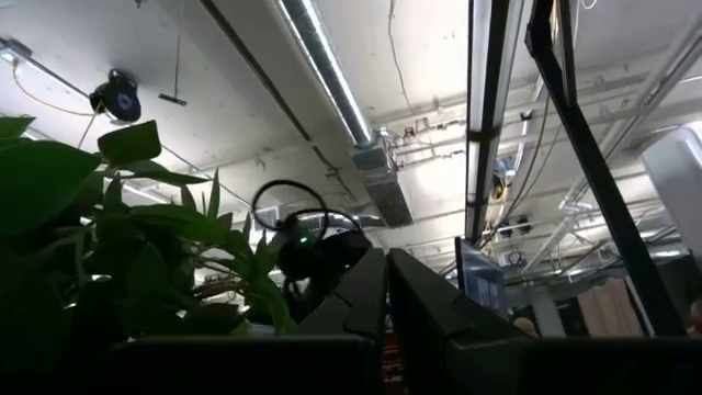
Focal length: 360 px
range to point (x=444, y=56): 8.2 feet
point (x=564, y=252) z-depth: 17.3 feet
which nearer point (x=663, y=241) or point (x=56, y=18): point (x=56, y=18)
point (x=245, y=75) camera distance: 8.3 feet
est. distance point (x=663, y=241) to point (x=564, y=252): 3.9 feet
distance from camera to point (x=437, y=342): 0.2 feet
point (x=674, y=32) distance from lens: 7.8 feet
